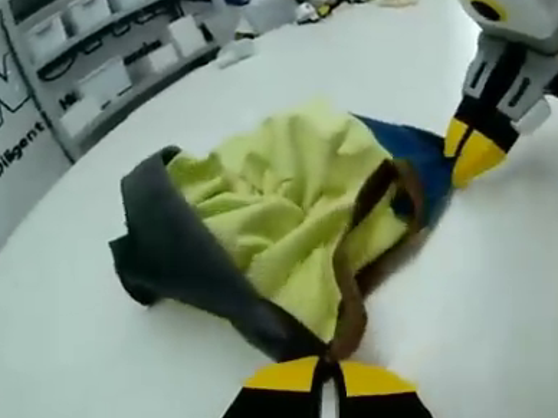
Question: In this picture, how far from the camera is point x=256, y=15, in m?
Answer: 1.301

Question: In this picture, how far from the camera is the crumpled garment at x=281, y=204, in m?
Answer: 0.216

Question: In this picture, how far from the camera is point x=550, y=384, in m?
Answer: 0.090

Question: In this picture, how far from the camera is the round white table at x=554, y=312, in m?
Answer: 0.115

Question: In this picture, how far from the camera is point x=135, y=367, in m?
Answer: 0.195

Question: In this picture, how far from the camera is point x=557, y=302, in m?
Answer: 0.118

